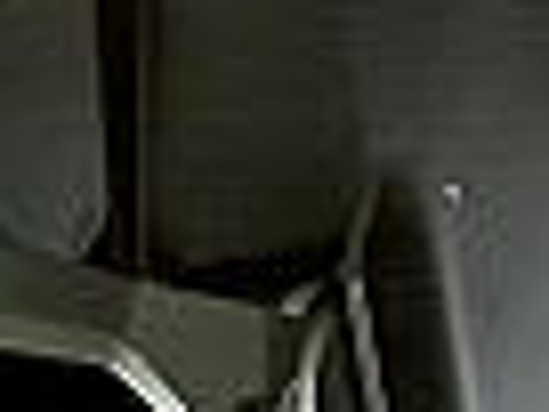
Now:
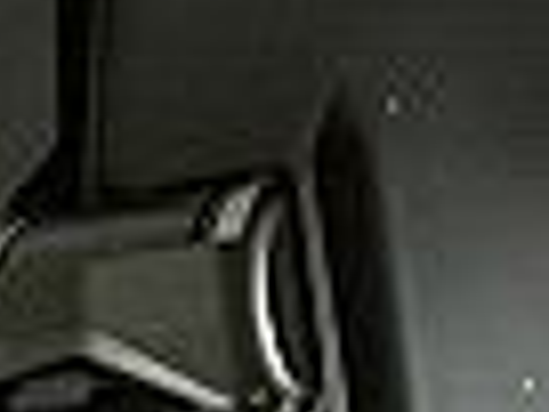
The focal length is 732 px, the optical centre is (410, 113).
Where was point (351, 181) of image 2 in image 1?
[410, 277]
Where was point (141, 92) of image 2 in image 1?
[192, 157]
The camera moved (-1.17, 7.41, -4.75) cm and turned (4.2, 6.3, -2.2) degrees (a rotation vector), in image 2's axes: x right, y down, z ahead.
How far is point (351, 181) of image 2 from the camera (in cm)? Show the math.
Match in image 1: (410, 277)
Lens distortion: small
With the camera's turn undone = (410, 277) rotated by (-4.2, -6.3, 2.2) degrees = (321, 334)
Parallax in y = 334 - 181 = 153 px
Pixels from centre = 334 - 113 = 221 px
Depth = (focal length * move down - pixels from centre * move ahead) / parallax = (732 * 7.41 - 221 * (-4.75)) / 153 = (5424.12 - (-1049.75)) / 153 = 6473.87 / 153 = 42.3 cm
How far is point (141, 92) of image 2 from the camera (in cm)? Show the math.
Match in image 1: (192, 157)
Lens distortion: small
With the camera's turn undone = (192, 157) rotated by (-4.2, -6.3, 2.2) degrees = (96, 204)
Parallax in y = 204 - 92 = 112 px
Pixels from centre = 204 - 113 = 91 px
Depth = (focal length * move down - pixels from centre * move ahead) / parallax = (732 * 7.41 - 91 * (-4.75)) / 112 = (5424.12 - (-432.25)) / 112 = 5856.37 / 112 = 52.3 cm
